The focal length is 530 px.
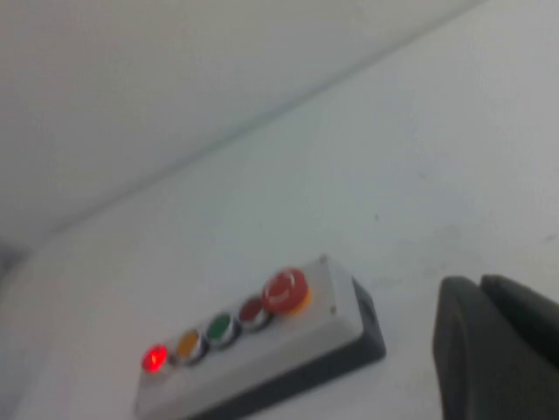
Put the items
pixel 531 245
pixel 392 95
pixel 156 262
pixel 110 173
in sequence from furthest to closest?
1. pixel 110 173
2. pixel 156 262
3. pixel 392 95
4. pixel 531 245

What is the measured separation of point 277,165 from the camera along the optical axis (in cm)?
73.9

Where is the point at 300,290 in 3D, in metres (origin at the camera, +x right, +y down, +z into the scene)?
(0.021, 0.055, 0.393)

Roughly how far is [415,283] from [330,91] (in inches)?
16.84

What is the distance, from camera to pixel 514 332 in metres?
0.077

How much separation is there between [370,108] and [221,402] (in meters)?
0.419

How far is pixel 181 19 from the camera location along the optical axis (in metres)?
0.735

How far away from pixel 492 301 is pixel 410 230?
39.3 centimetres

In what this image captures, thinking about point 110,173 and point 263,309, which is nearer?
point 263,309

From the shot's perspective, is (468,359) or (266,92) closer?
(468,359)

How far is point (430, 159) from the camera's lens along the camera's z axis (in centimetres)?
52.8

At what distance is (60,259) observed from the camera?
105.4cm

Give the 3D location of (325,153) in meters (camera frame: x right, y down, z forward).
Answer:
(0.068, -0.080, 0.674)

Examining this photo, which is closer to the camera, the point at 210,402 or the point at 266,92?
the point at 210,402

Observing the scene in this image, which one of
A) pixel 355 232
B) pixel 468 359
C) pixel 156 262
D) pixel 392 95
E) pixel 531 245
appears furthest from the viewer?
pixel 156 262

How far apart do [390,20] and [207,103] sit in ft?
0.974

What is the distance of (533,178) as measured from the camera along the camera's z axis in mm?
425

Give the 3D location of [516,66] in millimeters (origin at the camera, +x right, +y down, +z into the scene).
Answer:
(247, -152, 540)

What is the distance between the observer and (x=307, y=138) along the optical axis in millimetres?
733

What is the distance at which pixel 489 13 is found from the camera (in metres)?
0.640

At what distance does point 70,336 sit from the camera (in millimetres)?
787

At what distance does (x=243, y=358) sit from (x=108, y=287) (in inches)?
18.80

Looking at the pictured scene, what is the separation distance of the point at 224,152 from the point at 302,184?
26.4 cm
